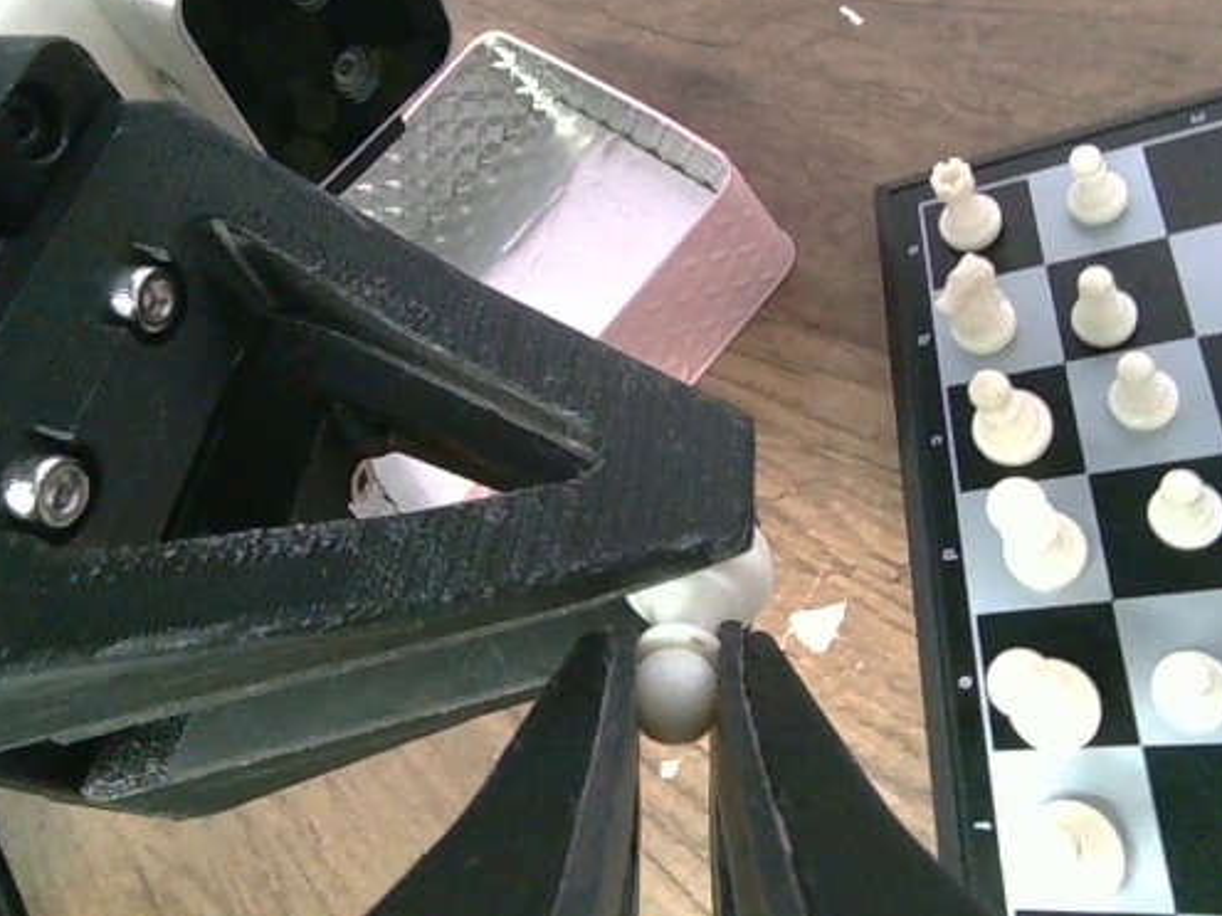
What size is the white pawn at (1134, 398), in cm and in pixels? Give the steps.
Real size ≈ 1.5 cm
Endpoints: (1116, 417), (1161, 372)
Apparent size = √((1161 − 1116)² + (417 − 372)²) = 64 px
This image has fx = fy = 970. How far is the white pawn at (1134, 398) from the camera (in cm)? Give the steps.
Distance from the camera = focal length × real size ÷ apparent size = 970 × 1.5 ÷ 64 = 22.7 cm
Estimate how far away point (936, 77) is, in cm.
34.2
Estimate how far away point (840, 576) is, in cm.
27.6
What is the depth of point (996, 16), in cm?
34.2
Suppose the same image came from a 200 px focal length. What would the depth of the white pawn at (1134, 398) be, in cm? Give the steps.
Distance from the camera = focal length × real size ÷ apparent size = 200 × 1.5 ÷ 64 = 4.7 cm
